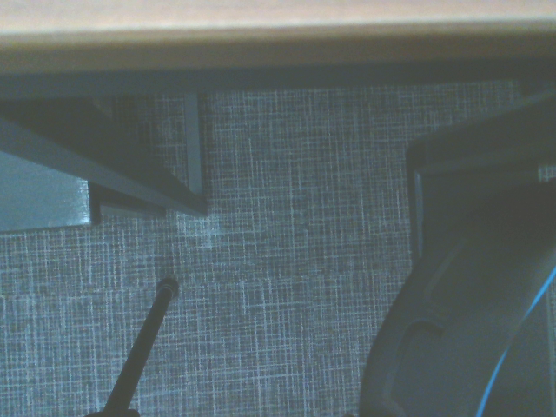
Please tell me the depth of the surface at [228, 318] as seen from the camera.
Maybe 32.9 in.
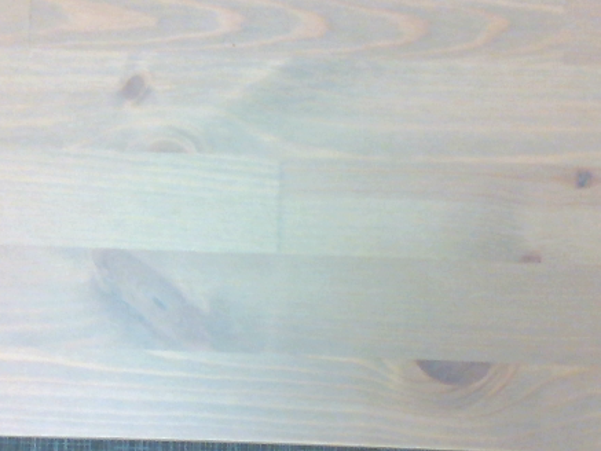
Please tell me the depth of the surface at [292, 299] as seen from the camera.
Maybe 14.6 in.
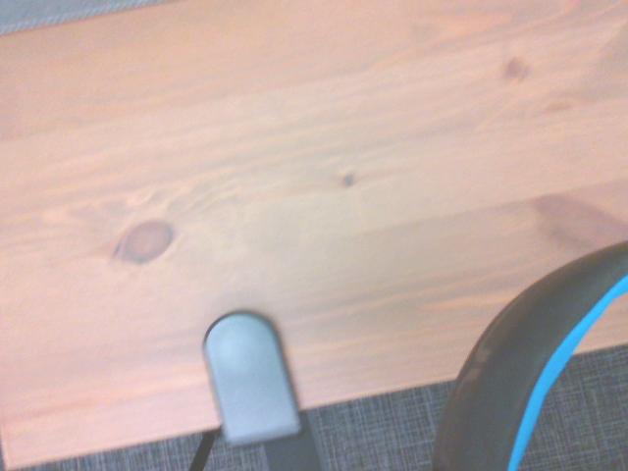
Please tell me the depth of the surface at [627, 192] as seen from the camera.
Maybe 12.7 in.
